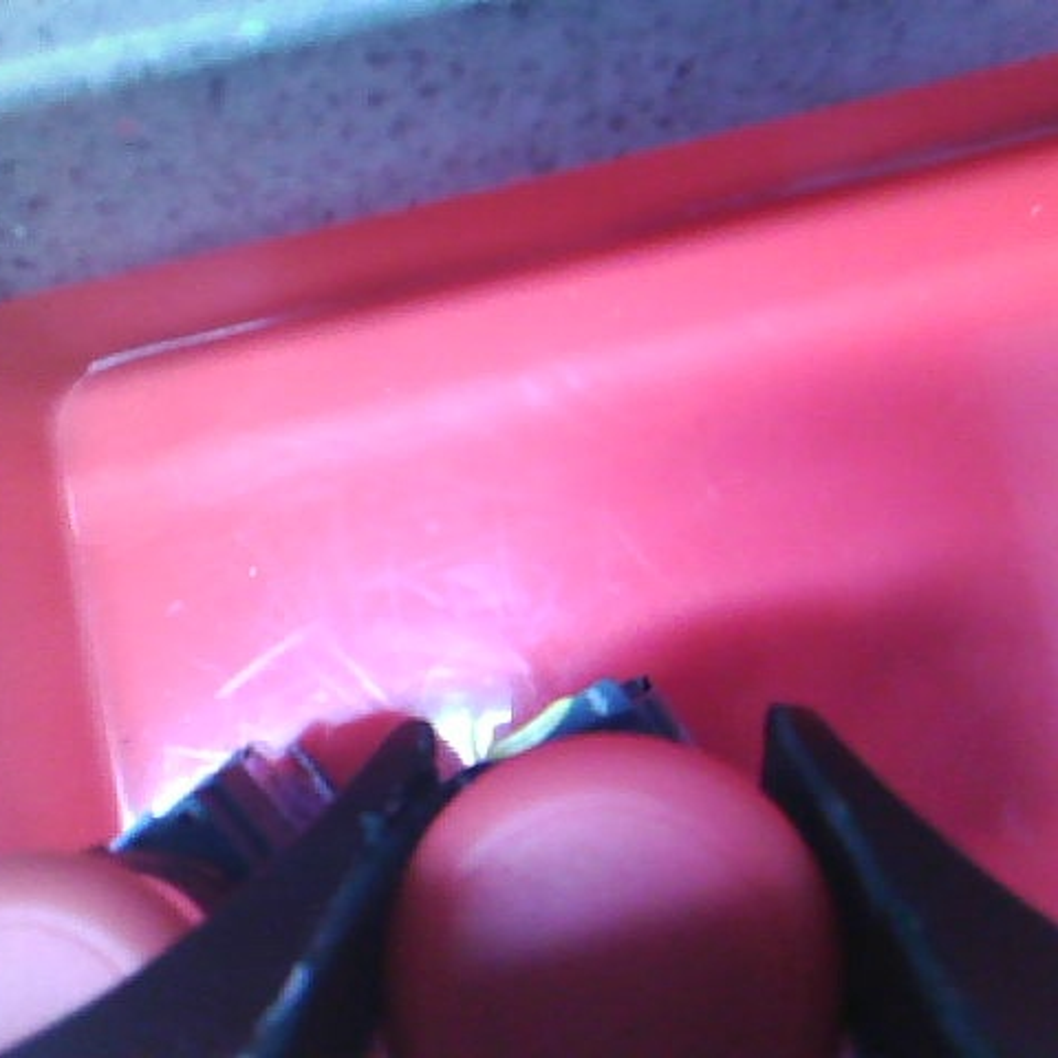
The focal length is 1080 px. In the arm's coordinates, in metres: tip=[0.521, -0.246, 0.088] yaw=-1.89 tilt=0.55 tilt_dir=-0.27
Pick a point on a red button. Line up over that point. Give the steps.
Red button: pixel (616, 904)
Going straight down, the gripper lands at: (622, 801)
Offset right in the image ≈ 0.001 m
Offset up in the image ≈ -0.005 m
Image right, in the arm's axes = (cos(yaw), sin(yaw)) = (cos(-1.89), sin(-1.89)) = (-0.314, -0.949)
Image up, in the arm's axes = (-sin(yaw), cos(yaw)) = (0.949, -0.314)
Move = offset right × image right + offset up × image up = 0.001 × (-0.314, -0.949) + (-0.005) × (0.949, -0.314) = (-0.005, 0.001) m
Goal = tip + move = (0.521, -0.246) + (-0.005, 0.001) = (0.516, -0.245) m
Distance to move = √((-0.005)² + 0.001²) = 0.005 m
Lined up to begin with (within 0.02 m)? 0.005 < 0.02, so yes
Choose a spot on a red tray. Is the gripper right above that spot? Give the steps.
Red tray: pixel (779, 417)
Going straight down, the gripper lands at: (622, 801)
Offset right in the image ≈ 0.026 m
Offset up in the image ≈ 0.056 m
Image right, in the arm's axes = (cos(yaw), sin(yaw)) = (cos(-1.89), sin(-1.89)) = (-0.314, -0.949)
Image up, in the arm's axes = (-sin(yaw), cos(yaw)) = (0.949, -0.314)
Move = offset right × image right + offset up × image up = 0.026 × (-0.314, -0.949) + 0.056 × (0.949, -0.314) = (0.045, -0.042) m
Goal = tip + move = (0.521, -0.246) + (0.045, -0.042) = (0.566, -0.288) m
Distance to move = √(0.045² + (-0.042)²) = 0.062 m
Lined up (within 0.02 m)? 0.062 ≥ 0.02, so no
